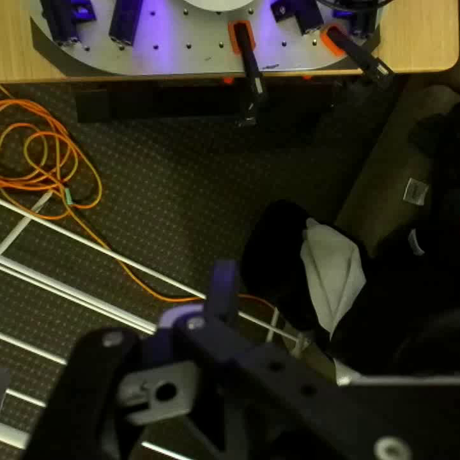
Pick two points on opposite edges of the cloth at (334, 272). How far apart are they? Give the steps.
True size ≈ 9.7 cm
Endpoints: (306, 279), (361, 266)
Size in the image = √((361 − 306)² + (279 − 266)²) = 57 px
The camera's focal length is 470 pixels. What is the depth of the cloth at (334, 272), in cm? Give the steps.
Distance = focal length × true size / size in the image = 470 × 9.7 / 57 = 80.0 cm
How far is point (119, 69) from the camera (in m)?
0.591
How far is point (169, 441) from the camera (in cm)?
134.8
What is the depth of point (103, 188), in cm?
127.6
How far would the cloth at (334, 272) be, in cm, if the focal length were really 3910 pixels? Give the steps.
Distance = focal length × true size / size in the image = 3910 × 9.7 / 57 = 665.4 cm
